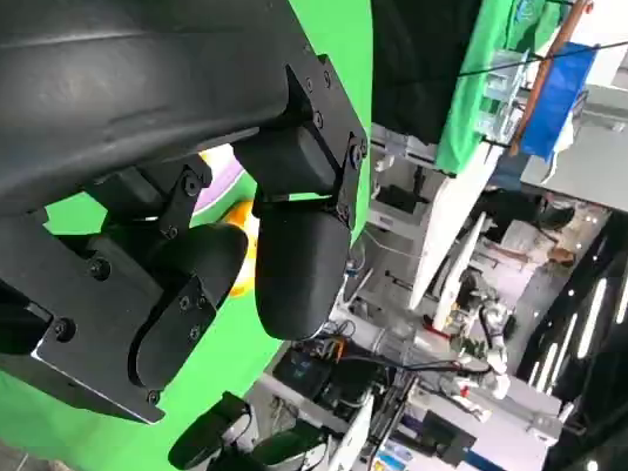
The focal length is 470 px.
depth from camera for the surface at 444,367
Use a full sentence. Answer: Measured from the camera, the surface at 444,367 is 2.632 m away.
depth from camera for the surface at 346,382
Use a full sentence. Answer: Measured from the camera, the surface at 346,382 is 2.804 m away.
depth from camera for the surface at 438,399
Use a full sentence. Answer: Measured from the camera, the surface at 438,399 is 3.132 m away.
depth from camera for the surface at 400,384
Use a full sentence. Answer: Measured from the camera, the surface at 400,384 is 3.133 m away.
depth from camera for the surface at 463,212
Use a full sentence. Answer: Measured from the camera, the surface at 463,212 is 1.674 m away.
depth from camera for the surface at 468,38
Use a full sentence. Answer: Measured from the camera, the surface at 468,38 is 0.882 m away.
